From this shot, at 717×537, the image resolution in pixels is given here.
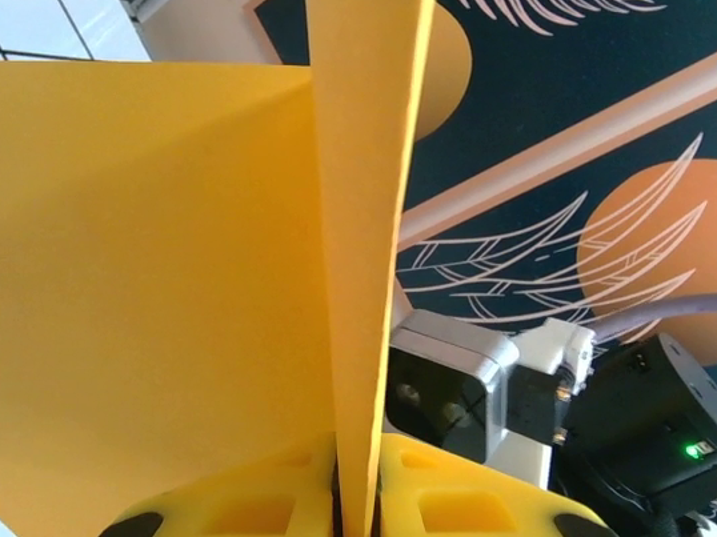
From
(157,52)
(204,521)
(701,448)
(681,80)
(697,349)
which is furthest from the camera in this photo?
(157,52)

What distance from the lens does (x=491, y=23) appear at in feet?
1.88

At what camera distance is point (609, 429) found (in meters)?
0.23

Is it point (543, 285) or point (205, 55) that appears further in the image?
point (205, 55)

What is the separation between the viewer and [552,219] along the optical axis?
0.61m

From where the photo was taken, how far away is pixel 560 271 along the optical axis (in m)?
0.62

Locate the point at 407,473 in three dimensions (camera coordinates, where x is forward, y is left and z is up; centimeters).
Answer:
(7.3, -0.7, -2.8)

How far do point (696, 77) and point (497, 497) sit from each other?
59.9cm

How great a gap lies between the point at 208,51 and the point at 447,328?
24.41 inches

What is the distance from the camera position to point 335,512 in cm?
7.0

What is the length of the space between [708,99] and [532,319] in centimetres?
29.4

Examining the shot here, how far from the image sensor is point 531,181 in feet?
1.98

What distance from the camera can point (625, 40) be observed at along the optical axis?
1.761 feet

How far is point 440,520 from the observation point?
2.73 inches

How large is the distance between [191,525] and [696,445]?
21.8cm

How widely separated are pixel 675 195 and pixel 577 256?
0.380 ft

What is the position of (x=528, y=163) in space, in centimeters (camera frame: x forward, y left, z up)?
(59.9, -19.3, 12.0)

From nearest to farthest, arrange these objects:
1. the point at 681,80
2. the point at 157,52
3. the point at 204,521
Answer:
the point at 204,521 < the point at 681,80 < the point at 157,52

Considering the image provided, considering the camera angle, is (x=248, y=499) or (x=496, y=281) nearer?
(x=248, y=499)

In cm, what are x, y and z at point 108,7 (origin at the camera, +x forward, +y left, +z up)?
(57.2, 27.6, 28.9)

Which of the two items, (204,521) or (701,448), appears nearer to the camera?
(204,521)

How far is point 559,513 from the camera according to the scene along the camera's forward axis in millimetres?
63

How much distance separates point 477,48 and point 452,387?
0.51 m
